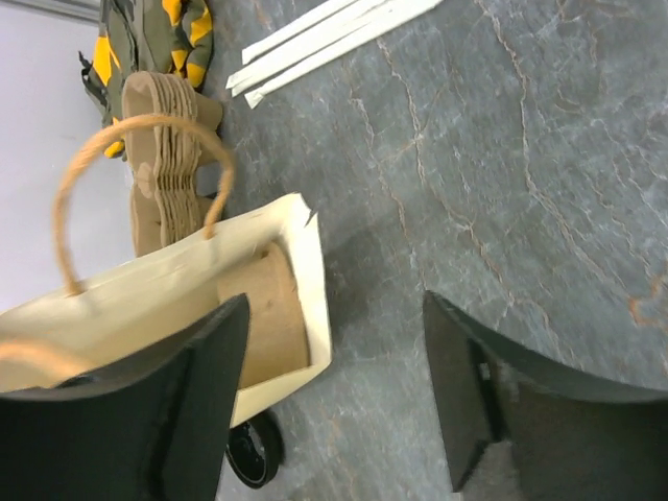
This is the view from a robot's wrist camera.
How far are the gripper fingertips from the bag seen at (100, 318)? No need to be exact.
Roughly 154 mm.

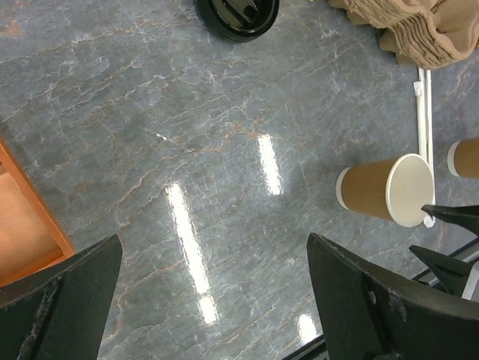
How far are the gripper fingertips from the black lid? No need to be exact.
Roughly 300 mm.

